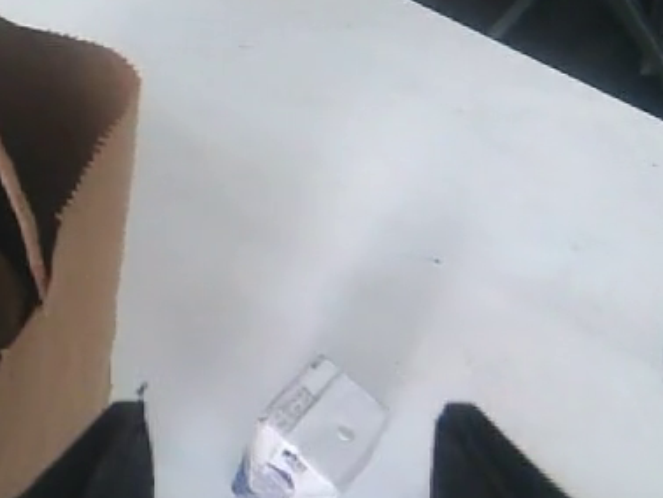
How far is the carton seen at (314, 453) from where the picture was taken? Answer in centimetres.
36.1 centimeters.

How far is point (656, 235) from where the picture was taken? Answer in centimetres.
59.6 centimeters.

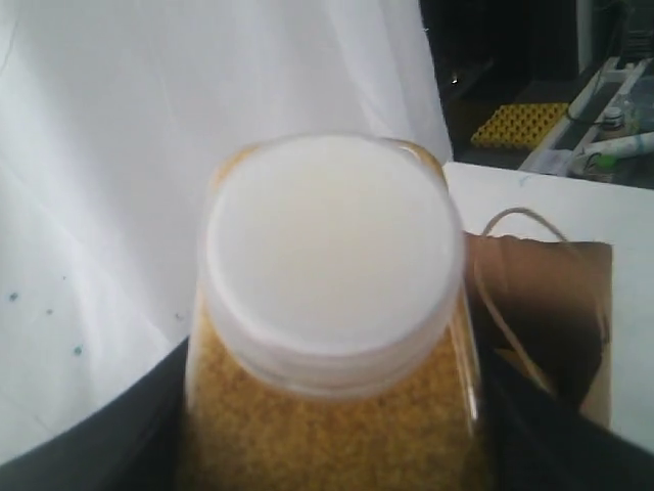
How far is the bottle seen at (332, 247) from where the picture was taken? Answer in centimetres.
7.7 centimeters.

How far is point (15, 172) from where the picture was taken? Answer in centimetres.
51.1 centimeters.

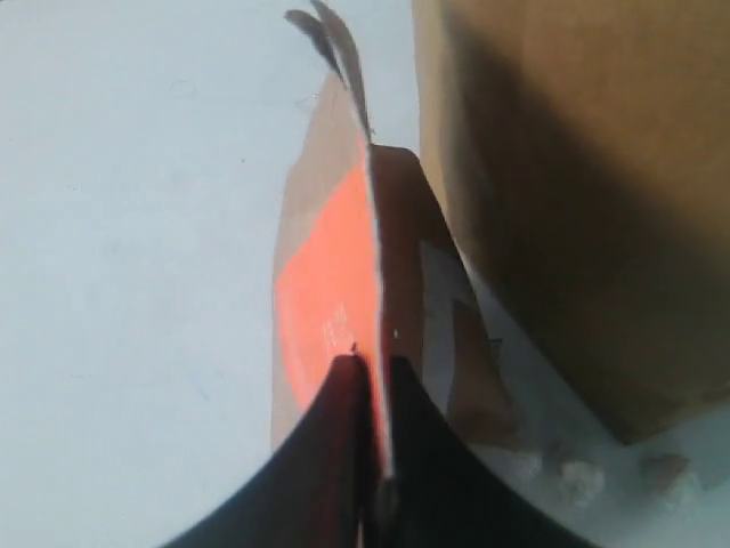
How far is point (146, 192) from where the picture was taken? Answer in centimetres.
32.4 centimeters.

How far is point (220, 485) from where the picture was taken? Answer in centimetres.
23.5 centimeters.

